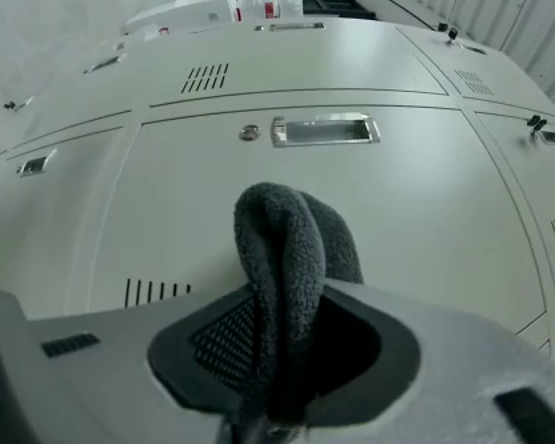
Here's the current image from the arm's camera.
Input: Measure the straight-line distance from point (179, 46) to the dark grey cloth at pixel (280, 243).
Output: 43.1 cm
Input: Looking at this photo, what's the depth of point (112, 106)?
Output: 22.7 cm
Input: How do point (172, 195) and the dark grey cloth at pixel (280, 243) compare, which is closer to the camera?
Output: the dark grey cloth at pixel (280, 243)
Input: Measure point (172, 195) to point (406, 275), straight line.
Output: 20.1 cm
Input: Say which is nearer to the lens: point (406, 275) or point (358, 7).
Output: point (406, 275)
